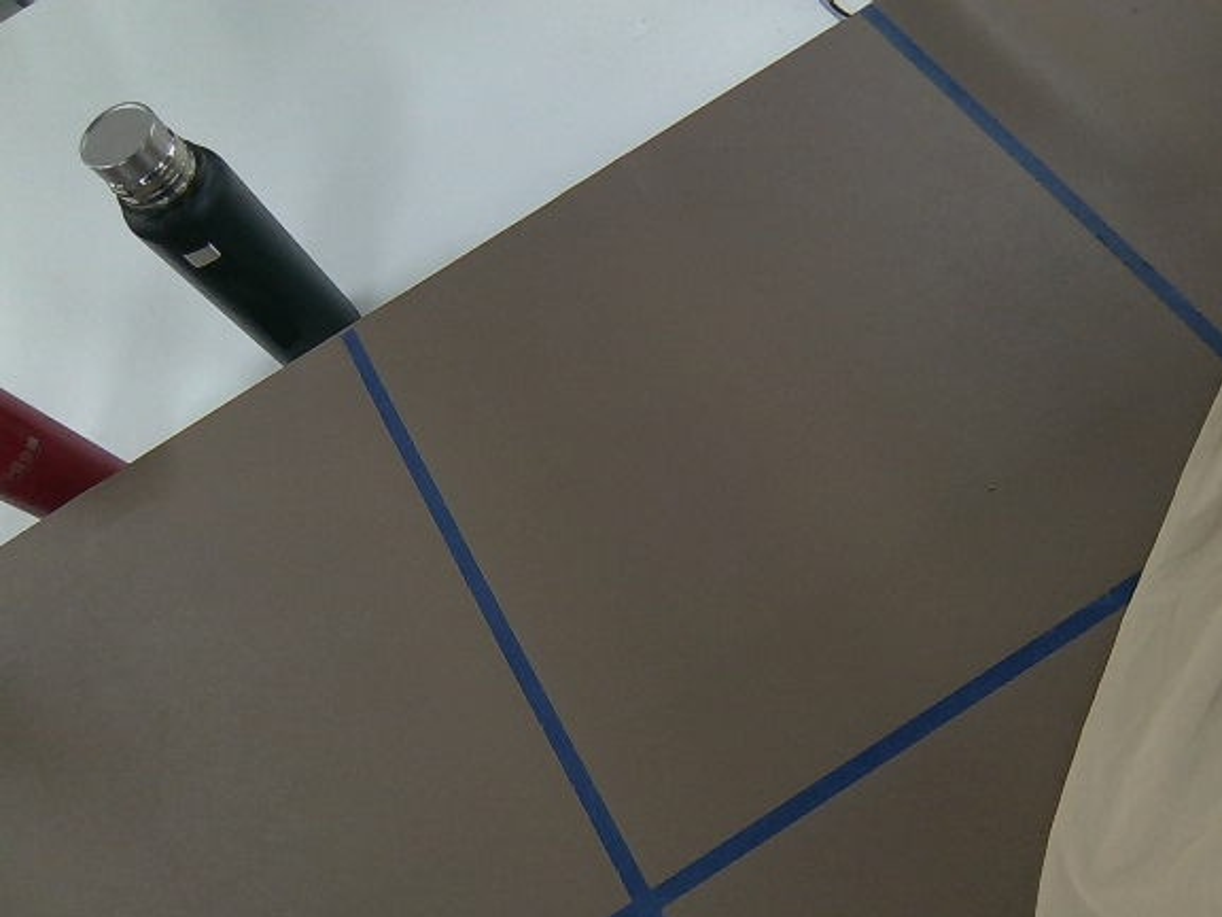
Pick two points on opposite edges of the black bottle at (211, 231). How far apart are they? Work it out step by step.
Physical size ≈ 6.5 cm
Edge pixels: (176, 268), (249, 194)
Size in the image = sqrt((249 - 176)^2 + (268 - 194)^2) = 104 px
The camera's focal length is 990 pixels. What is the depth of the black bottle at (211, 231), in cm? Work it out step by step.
Distance = focal length * physical size / size in the image = 990 * 6.5 / 104 = 61.9 cm
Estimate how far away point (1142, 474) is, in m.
0.501
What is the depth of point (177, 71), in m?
0.932
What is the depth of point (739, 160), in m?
0.625
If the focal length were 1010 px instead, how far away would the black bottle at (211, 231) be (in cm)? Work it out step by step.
Distance = focal length * physical size / size in the image = 1010 * 6.5 / 104 = 63.1 cm
